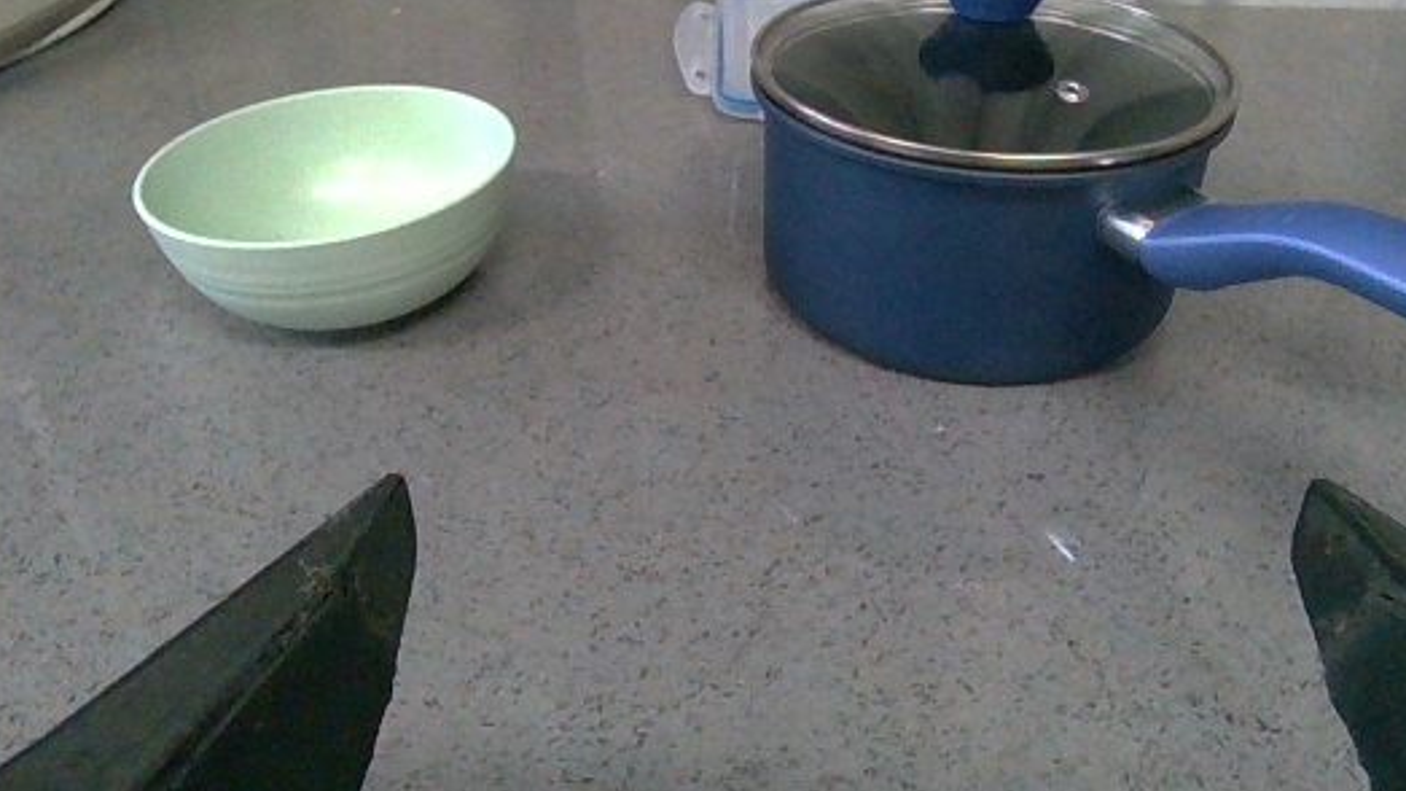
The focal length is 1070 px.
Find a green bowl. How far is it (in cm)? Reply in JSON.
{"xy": [342, 205], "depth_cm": 44.6}
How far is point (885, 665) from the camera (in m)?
0.26
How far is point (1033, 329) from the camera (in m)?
0.34
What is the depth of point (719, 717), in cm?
25.1
